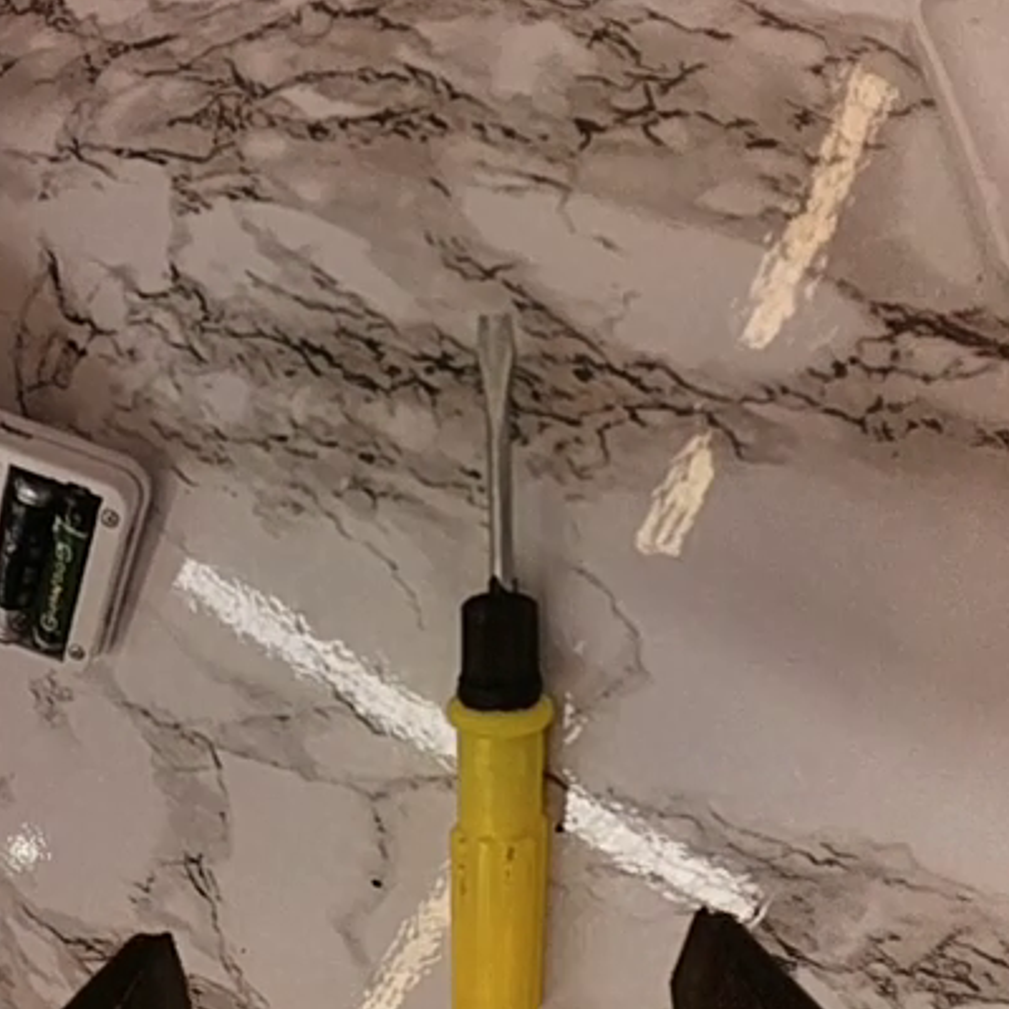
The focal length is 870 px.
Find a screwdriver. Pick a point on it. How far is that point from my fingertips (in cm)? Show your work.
Where the fingertips would meet: at (431, 969), depth ≈ 9.4 cm
Screwdriver: at (500, 715), depth ≈ 14.7 cm
Ahead = object depth − fingertip depth = 14.7 − 9.4 = 5.3 cm
Right of the fingertips ≈ 1.3 cm
Down from the fingertips ≈ -2.0 cm
Total distance = √(ahead² + right² + down²) = √(5.3² + 1.3² + (-2.0)²) = 5.8 cm
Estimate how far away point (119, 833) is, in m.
0.21
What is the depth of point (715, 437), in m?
0.14
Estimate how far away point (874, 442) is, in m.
0.13
